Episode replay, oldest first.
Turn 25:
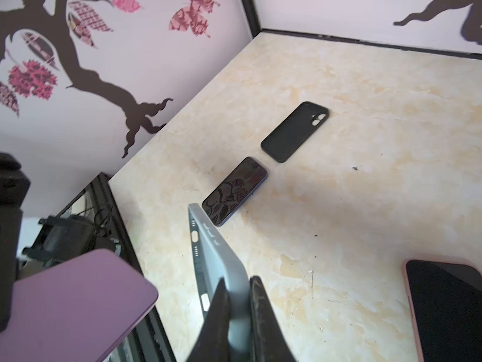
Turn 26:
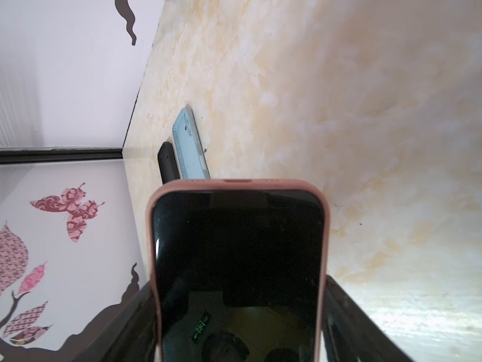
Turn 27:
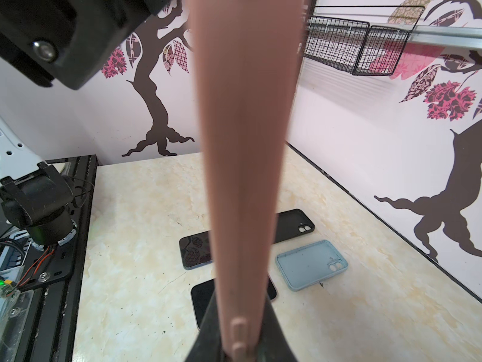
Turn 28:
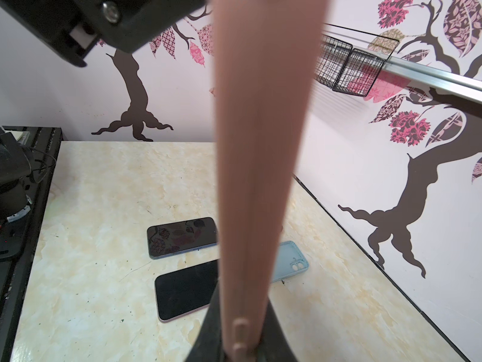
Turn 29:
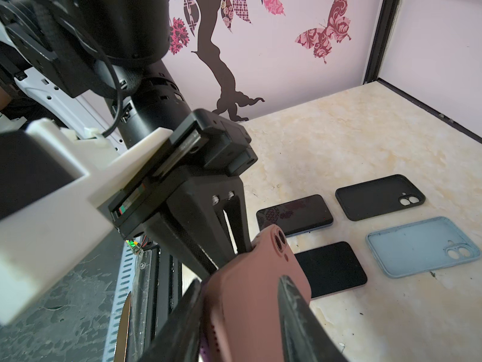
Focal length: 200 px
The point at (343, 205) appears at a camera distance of 42.0 centimeters.
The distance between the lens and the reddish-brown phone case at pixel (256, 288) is 11.5 centimeters.
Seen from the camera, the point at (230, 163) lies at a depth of 15.0 centimeters.
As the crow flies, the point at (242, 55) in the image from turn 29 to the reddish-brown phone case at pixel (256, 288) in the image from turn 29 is 64.9 centimeters.
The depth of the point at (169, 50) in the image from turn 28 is 60.4 centimeters.
